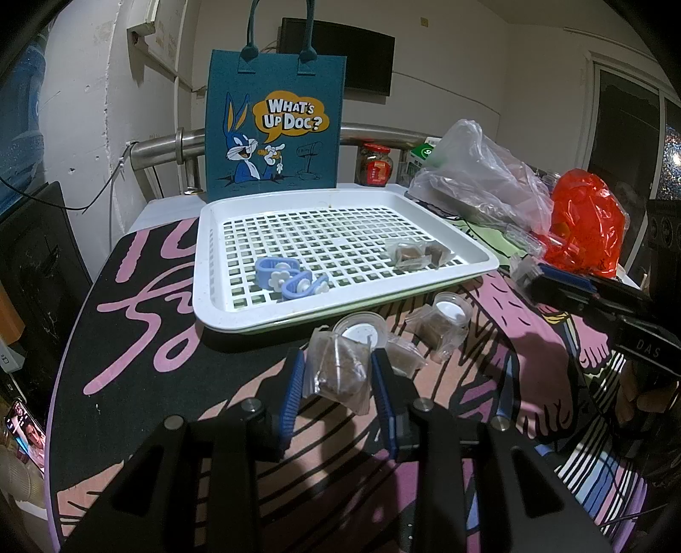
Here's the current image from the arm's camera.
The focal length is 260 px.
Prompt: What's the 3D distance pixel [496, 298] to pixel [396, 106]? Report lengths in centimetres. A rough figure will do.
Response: The distance separating pixel [496, 298] and pixel [396, 106] is roughly 186 centimetres.

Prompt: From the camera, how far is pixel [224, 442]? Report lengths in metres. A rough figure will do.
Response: Pixel [224, 442] appears at a camera distance of 0.06 metres.

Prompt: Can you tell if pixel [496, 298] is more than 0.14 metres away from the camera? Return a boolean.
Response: True

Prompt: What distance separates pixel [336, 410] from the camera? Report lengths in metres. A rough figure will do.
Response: Pixel [336, 410] appears at a camera distance of 0.15 metres.

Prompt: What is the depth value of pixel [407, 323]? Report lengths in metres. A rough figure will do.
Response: Pixel [407, 323] lies at roughly 0.21 metres from the camera.

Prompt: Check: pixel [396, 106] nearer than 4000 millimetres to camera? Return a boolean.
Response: True

